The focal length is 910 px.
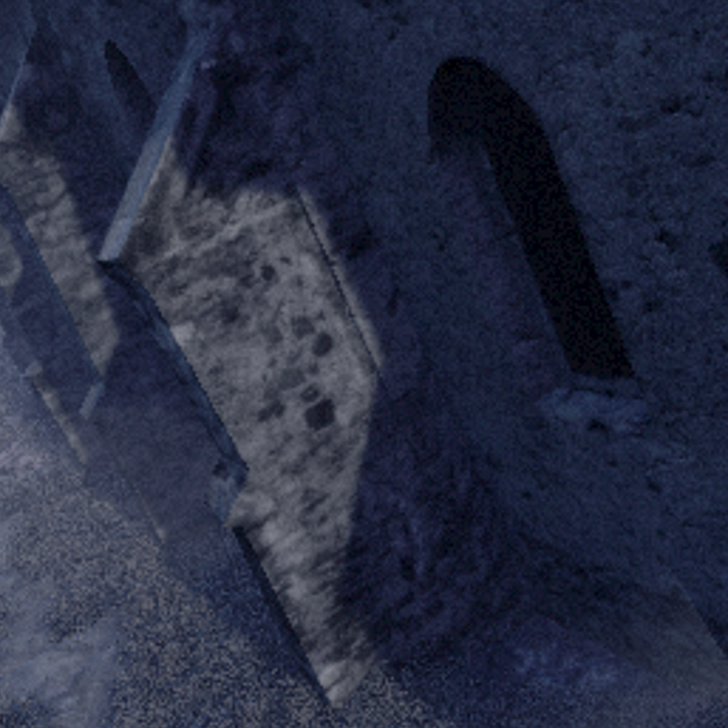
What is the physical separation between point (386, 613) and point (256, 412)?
1858 millimetres

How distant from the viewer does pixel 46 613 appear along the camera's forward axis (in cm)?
1050

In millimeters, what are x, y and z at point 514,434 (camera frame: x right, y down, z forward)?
(978, 471, 6095)

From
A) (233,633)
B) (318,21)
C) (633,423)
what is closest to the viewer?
(633,423)

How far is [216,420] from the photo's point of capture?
239 inches

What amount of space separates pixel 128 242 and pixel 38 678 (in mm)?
6125

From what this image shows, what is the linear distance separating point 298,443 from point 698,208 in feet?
10.6

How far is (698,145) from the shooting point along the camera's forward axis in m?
3.66

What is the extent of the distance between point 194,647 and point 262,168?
4.72 meters

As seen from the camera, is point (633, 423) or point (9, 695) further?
point (9, 695)

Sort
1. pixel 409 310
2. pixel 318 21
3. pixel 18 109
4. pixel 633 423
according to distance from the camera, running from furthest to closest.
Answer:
pixel 18 109 → pixel 409 310 → pixel 318 21 → pixel 633 423

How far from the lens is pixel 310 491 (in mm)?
6305

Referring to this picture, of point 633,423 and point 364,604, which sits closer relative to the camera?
point 633,423

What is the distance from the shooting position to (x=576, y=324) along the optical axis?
5.26 m

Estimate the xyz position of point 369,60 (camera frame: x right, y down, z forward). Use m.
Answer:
(0.02, -1.74, 5.21)

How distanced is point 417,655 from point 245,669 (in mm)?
1733

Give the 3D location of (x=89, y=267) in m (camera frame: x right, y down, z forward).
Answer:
(-2.98, -1.04, 9.60)

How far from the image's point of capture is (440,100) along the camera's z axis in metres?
5.02

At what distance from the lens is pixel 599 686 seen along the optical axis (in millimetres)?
6318

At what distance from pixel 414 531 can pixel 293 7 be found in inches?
146

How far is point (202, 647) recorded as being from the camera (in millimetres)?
7872

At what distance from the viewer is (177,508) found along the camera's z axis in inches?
406

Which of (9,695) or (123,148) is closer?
(123,148)
